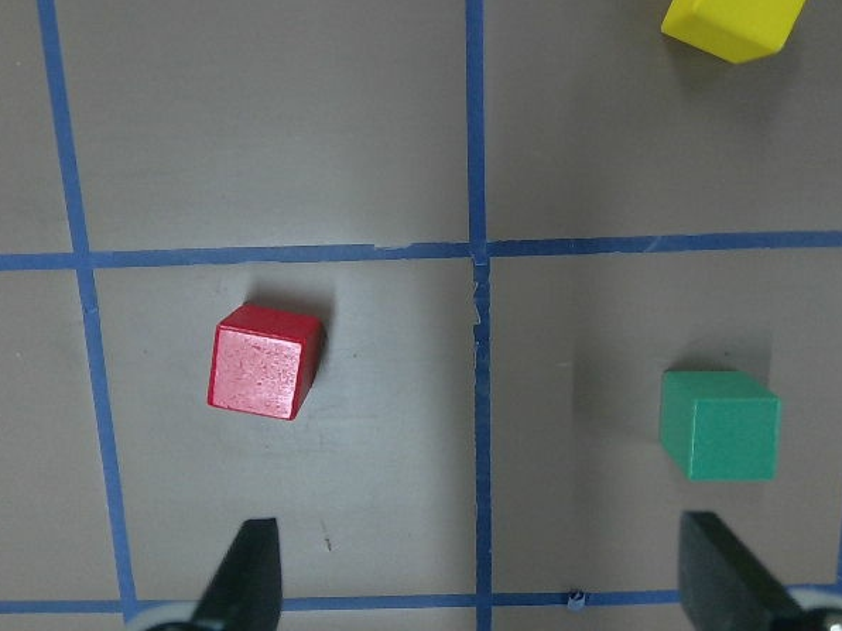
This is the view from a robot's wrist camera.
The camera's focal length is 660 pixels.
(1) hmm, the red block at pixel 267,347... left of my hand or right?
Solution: left
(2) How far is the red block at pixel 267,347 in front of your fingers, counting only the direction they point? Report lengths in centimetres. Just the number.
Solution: 19.5
